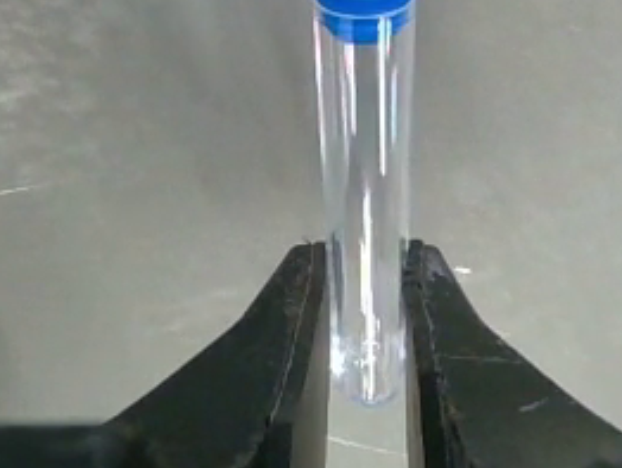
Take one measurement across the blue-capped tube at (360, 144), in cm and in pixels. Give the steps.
Real span ≈ 1.3 cm
Opposite edges: (321, 144), (409, 144)
Span in the image = 409 − 321 = 88 px
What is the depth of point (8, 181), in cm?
15.9
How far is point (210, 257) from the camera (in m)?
0.173
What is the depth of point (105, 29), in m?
0.147
